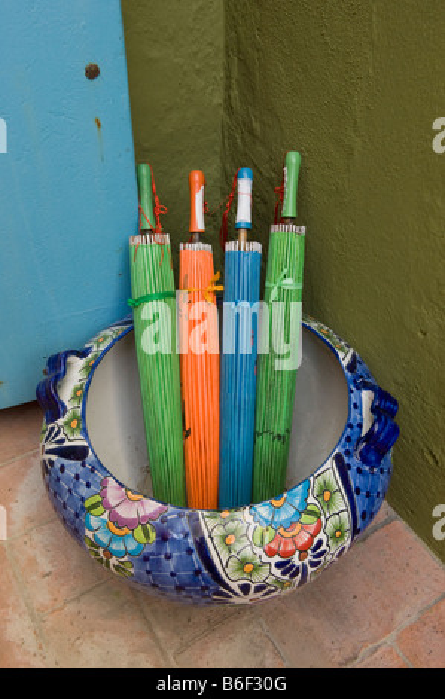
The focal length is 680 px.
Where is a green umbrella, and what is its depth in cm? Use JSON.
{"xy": [280, 345], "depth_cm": 93.8}
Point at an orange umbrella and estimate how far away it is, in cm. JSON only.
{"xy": [200, 354], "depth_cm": 94.7}
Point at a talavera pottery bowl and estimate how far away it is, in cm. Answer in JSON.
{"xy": [213, 537], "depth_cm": 75.2}
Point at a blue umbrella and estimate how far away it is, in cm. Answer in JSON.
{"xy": [240, 356], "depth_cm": 93.3}
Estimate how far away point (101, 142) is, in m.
0.921
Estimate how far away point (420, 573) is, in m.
0.991
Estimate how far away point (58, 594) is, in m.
0.962
